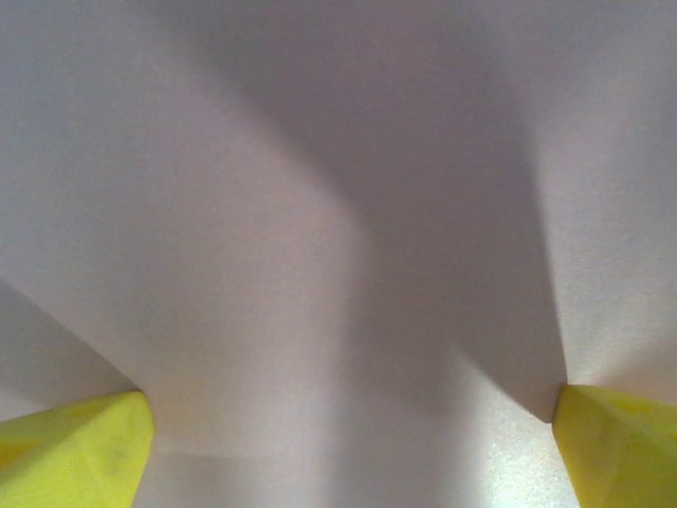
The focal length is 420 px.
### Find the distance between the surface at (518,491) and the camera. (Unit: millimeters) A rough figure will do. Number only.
102

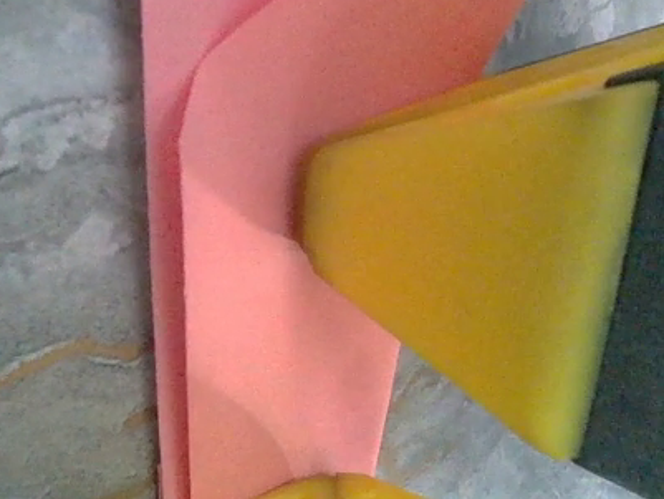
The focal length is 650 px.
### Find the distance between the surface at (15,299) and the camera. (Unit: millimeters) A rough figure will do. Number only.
60

